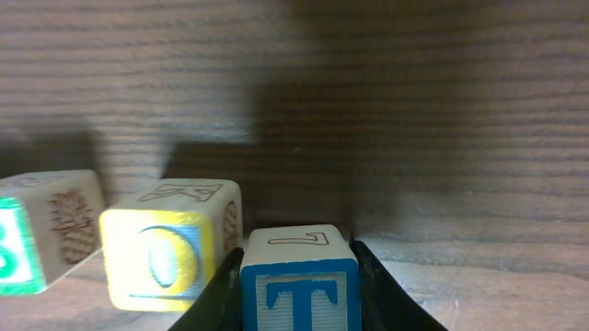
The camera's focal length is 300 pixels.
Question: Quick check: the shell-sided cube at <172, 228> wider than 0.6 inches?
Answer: yes

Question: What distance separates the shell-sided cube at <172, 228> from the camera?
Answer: 8 centimetres

